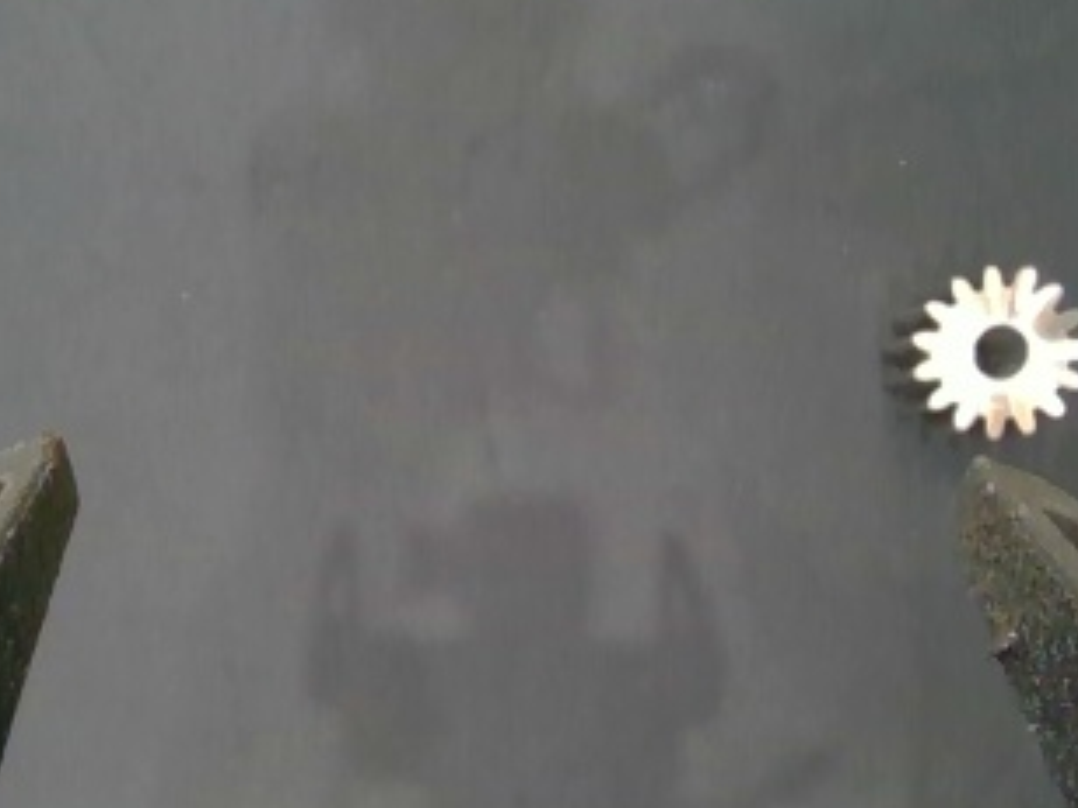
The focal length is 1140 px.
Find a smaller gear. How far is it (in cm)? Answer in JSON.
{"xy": [999, 348], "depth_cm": 35.1}
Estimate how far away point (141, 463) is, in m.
0.387
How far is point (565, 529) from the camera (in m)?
0.377
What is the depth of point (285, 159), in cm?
37.8
